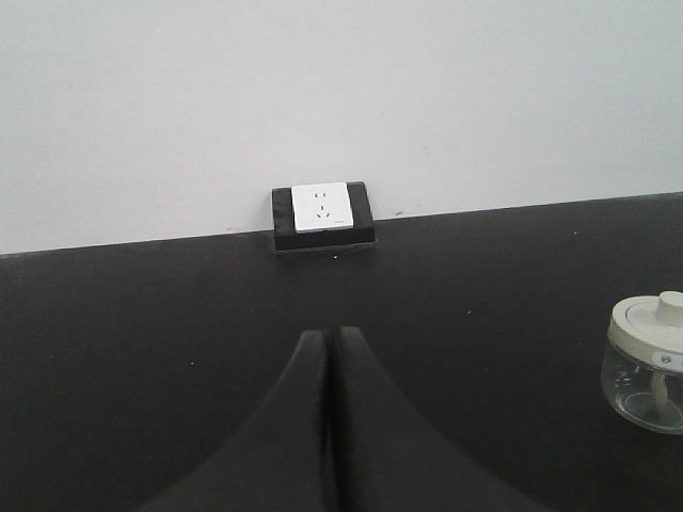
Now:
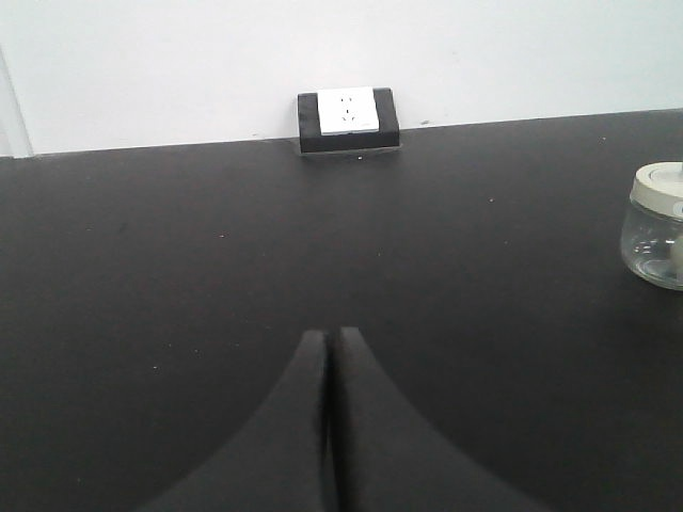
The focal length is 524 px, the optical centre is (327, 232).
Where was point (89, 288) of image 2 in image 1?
[45, 438]
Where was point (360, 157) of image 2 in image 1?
[335, 256]
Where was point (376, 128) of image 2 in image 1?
[350, 225]
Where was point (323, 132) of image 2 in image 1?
[298, 230]
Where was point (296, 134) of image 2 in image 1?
[270, 228]
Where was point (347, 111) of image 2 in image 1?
[322, 207]
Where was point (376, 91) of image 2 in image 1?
[349, 185]
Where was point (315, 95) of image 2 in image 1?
[289, 190]
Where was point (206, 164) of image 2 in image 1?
[178, 266]
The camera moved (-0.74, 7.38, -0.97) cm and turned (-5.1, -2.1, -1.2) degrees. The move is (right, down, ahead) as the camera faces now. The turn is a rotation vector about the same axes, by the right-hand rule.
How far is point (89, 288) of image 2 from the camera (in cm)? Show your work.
Match in image 1: (45, 438)
Lens distortion: small
With the camera's turn undone = (45, 438) rotated by (5.1, 2.1, 1.2) degrees = (74, 377)
Parallax in y = 377 - 288 = 89 px
Pixels from centre = 377 - 232 = 145 px
Depth = (focal length * move down - pixels from centre * move ahead) / parallax = (524 * 7.38 - 145 * (-0.97)) / 89 = (3867.12 - (-140.65)) / 89 = 4007.77 / 89 = 45.0 cm
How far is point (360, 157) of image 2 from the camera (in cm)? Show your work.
Match in image 1: (335, 256)
Lens distortion: small
With the camera's turn undone = (335, 256) rotated by (5.1, 2.1, 1.2) degrees = (354, 210)
Parallax in y = 210 - 157 = 53 px
Pixels from centre = 210 - 232 = -22 px
Depth = (focal length * move down - pixels from centre * move ahead) / parallax = (524 * 7.38 - (-22) * (-0.97)) / 53 = (3867.12 - 21.34) / 53 = 3845.78 / 53 = 72.6 cm
